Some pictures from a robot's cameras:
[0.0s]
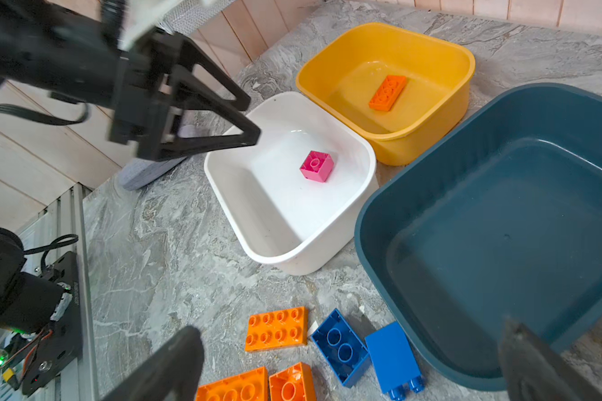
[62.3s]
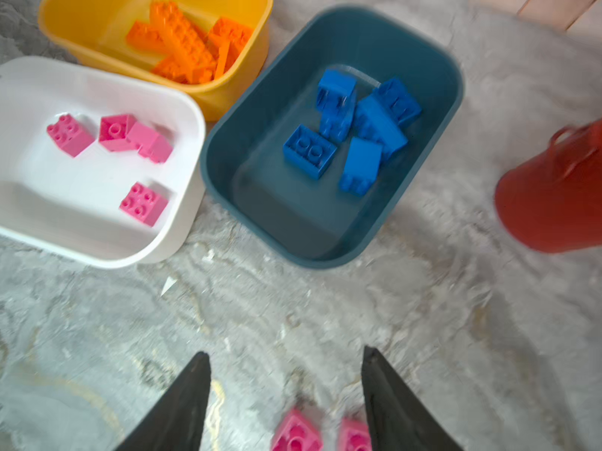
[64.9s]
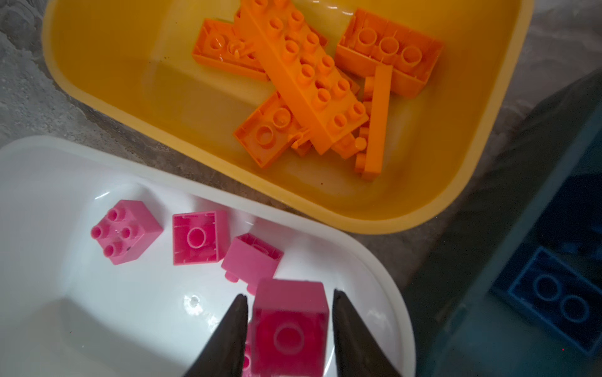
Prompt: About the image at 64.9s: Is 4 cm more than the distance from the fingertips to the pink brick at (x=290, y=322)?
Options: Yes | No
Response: Yes

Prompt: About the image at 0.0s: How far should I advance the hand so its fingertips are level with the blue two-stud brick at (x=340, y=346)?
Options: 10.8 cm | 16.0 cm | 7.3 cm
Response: 10.8 cm

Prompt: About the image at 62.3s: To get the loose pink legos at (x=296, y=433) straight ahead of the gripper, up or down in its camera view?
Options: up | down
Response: down

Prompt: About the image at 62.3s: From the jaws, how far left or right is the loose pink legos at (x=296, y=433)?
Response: Right by 1.4 cm.

